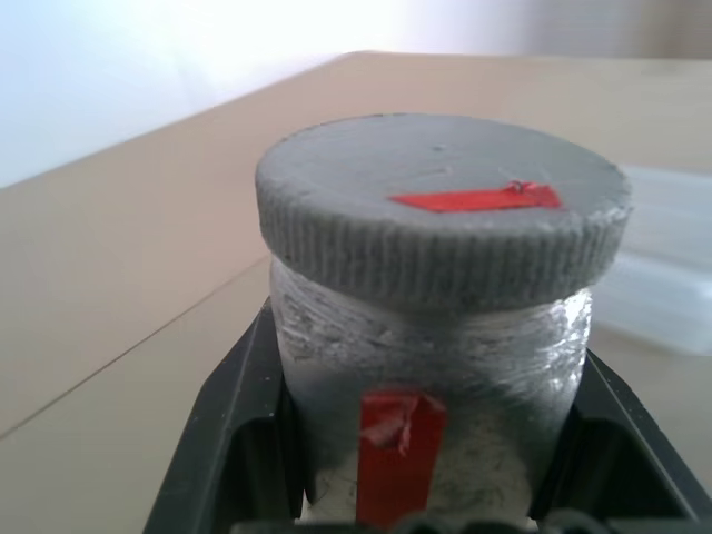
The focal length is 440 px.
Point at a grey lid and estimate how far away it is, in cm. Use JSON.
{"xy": [465, 261], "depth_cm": 5.2}
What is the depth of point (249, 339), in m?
0.072
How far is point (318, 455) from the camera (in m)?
0.064
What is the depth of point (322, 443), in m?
0.062
